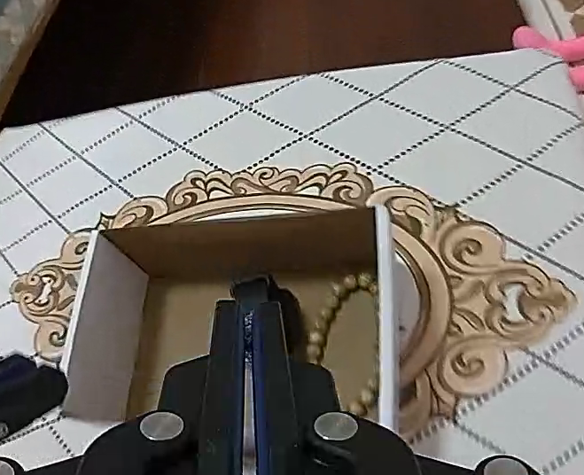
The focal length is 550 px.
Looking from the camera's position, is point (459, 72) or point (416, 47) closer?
point (459, 72)

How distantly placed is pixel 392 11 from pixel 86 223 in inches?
35.08

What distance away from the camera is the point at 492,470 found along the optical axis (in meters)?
0.074

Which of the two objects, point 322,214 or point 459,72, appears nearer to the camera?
point 322,214

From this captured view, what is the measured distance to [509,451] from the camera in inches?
10.64

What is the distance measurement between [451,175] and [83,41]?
4.124 feet

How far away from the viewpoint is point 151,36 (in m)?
1.245

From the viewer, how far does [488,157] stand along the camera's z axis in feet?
1.175

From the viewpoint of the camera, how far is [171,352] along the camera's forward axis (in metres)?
0.350

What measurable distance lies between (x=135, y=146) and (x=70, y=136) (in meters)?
0.083

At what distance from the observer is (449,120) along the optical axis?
38.0 centimetres

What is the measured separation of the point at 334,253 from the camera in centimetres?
32.7

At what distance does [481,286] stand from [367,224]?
0.086 m

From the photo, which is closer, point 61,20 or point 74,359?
point 74,359

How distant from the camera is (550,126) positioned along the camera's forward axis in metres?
0.354

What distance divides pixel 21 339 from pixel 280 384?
0.360 metres

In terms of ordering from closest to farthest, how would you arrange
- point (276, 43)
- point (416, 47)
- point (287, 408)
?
point (287, 408) < point (416, 47) < point (276, 43)

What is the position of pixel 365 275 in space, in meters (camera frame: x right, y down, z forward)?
(0.045, 0.023, 0.333)

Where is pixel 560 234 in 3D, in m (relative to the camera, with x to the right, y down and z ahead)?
(0.171, 0.002, 0.319)

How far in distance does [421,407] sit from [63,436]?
0.777ft

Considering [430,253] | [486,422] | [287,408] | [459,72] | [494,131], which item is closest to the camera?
[287,408]

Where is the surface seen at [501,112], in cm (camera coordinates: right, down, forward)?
(15.3, -8.7, 37.0)

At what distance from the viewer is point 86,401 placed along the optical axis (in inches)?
11.64
